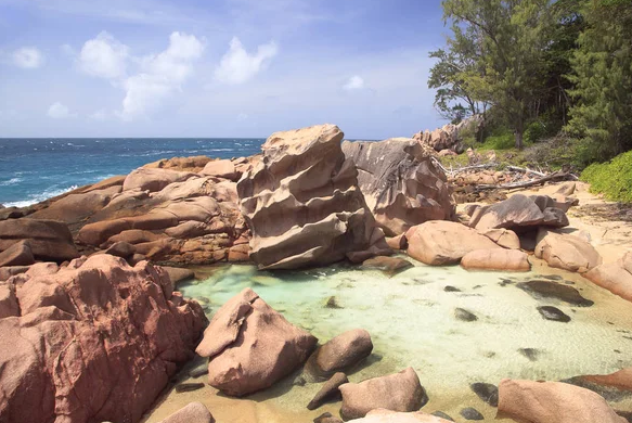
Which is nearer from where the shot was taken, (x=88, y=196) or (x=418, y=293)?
(x=418, y=293)

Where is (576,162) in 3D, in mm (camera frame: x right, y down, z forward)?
(11094, -2101, 18317)

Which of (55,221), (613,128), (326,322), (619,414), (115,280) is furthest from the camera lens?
(613,128)

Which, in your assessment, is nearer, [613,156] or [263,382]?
[263,382]

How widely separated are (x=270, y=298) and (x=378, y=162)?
6372 millimetres

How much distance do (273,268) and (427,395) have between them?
5.45 metres

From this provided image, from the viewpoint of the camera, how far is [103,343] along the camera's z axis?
16.3ft

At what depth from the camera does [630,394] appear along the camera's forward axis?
497cm

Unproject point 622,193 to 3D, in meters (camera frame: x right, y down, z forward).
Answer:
(9.77, -0.57, 13.68)

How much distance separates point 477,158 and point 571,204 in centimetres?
1080

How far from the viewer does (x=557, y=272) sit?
9158mm

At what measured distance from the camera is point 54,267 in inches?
236

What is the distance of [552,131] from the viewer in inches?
977

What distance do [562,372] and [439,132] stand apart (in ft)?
94.7

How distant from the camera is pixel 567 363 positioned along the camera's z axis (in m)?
5.72

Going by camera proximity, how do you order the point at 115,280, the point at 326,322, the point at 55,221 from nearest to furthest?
the point at 115,280
the point at 326,322
the point at 55,221

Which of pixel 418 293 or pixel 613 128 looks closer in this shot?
pixel 418 293

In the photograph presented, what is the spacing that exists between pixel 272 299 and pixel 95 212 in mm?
7358

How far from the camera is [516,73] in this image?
2350cm

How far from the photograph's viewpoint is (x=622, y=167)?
1477cm

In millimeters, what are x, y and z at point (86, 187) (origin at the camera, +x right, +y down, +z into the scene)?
(-8500, -900, 15815)

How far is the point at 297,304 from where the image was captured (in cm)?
803

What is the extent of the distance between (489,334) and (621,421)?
2394 mm
